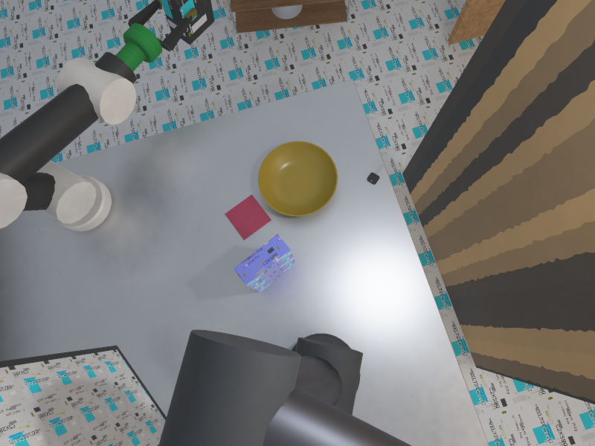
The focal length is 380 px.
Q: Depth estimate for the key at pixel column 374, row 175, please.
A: In camera coordinates, the key at pixel column 374, row 175 has a depth of 33.0 inches.
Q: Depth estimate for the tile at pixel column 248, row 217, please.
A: In camera coordinates, the tile at pixel column 248, row 217 has a depth of 32.6 inches.
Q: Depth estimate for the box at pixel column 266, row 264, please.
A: In camera coordinates, the box at pixel column 266, row 264 has a depth of 24.9 inches.
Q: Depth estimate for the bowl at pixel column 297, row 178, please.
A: In camera coordinates, the bowl at pixel column 297, row 178 has a depth of 33.2 inches.
